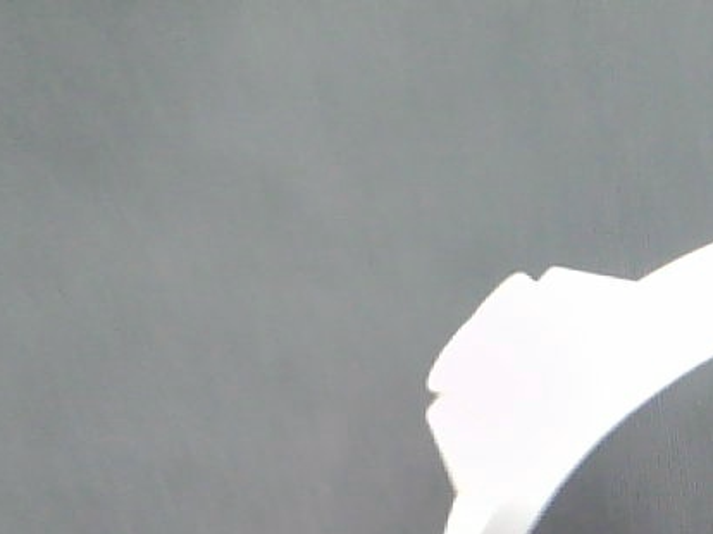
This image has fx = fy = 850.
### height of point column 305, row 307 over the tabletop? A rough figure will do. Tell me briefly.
It's 0cm up.

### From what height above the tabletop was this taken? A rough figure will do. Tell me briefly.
The camera is at 40cm.

